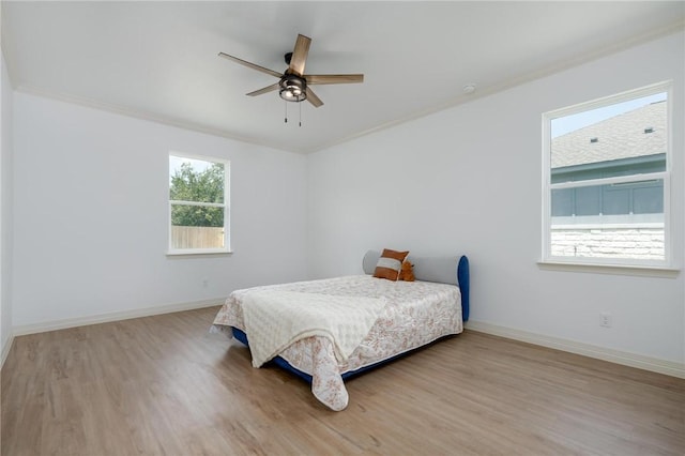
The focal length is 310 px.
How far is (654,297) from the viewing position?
253 cm

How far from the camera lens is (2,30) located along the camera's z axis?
2473 millimetres

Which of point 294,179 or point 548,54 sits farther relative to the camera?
point 294,179

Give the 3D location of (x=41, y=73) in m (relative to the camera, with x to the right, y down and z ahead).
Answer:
(-3.03, -1.55, 3.13)

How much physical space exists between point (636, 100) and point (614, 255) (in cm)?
137

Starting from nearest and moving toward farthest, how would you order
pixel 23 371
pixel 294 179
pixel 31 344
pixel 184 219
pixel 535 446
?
pixel 535 446
pixel 23 371
pixel 31 344
pixel 184 219
pixel 294 179

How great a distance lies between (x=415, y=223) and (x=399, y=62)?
2.04 m

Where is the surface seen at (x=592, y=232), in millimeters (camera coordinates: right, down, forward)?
(2342, 45, 2920)

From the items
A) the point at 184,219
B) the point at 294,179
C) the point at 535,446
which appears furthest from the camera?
the point at 294,179

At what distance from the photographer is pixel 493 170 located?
3.52 m

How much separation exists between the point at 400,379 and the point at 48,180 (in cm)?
439

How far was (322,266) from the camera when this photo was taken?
579 centimetres

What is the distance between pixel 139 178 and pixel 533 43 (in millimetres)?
4739

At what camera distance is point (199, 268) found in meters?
4.73

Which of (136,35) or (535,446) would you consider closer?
(535,446)

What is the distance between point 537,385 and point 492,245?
158cm

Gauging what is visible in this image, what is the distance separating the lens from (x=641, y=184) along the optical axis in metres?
2.67

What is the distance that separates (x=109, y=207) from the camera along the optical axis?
13.1ft

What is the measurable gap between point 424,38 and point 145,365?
363 cm

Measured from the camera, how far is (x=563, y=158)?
10.2 ft

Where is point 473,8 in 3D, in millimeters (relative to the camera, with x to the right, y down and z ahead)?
(962, -1613, 2285)

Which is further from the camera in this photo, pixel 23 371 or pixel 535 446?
pixel 23 371

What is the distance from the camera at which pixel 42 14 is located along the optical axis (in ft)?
7.61
